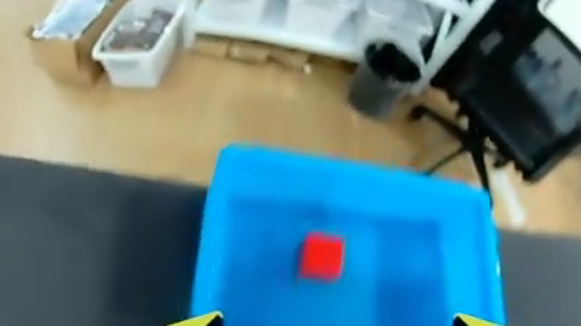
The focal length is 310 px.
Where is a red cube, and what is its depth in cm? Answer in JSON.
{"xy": [322, 251], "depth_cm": 23.3}
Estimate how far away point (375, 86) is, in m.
1.14
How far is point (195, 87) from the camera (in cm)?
112.1
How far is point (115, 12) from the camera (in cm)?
89.4
